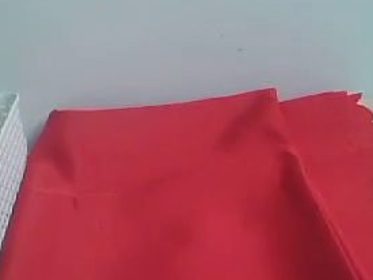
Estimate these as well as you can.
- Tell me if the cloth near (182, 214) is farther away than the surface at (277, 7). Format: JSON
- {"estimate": false}
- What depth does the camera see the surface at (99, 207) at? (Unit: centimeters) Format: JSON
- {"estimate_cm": 56.7}
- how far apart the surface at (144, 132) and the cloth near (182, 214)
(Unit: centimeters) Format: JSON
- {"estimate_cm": 13.8}
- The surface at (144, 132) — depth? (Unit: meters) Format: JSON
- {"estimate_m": 0.653}
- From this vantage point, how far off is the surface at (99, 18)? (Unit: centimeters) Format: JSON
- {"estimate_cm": 64.6}
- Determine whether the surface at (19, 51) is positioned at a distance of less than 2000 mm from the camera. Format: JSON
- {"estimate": true}
